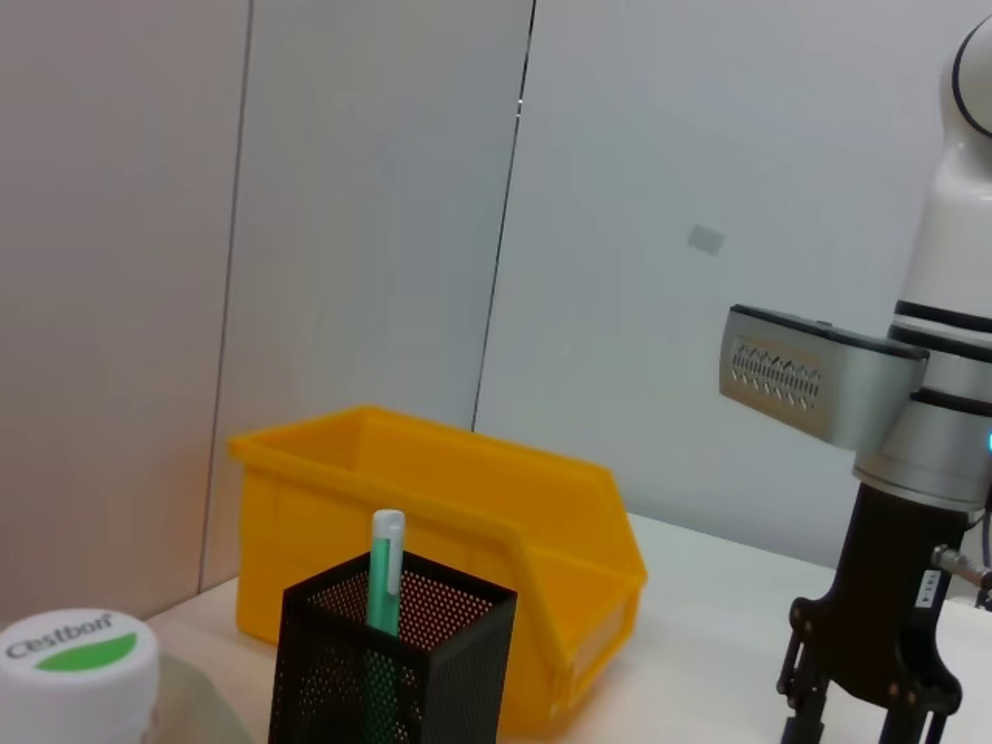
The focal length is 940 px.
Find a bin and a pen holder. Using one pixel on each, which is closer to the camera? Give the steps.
Bin: pixel (464, 510), depth ≈ 47.5 cm
Pen holder: pixel (388, 665), depth ≈ 35.8 cm
Comparison: 35.8 < 47.5
Answer: pen holder
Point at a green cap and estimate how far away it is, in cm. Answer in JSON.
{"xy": [78, 656], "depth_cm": 18.4}
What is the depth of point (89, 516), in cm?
50.7
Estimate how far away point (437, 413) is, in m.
0.892
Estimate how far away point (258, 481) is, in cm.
53.1
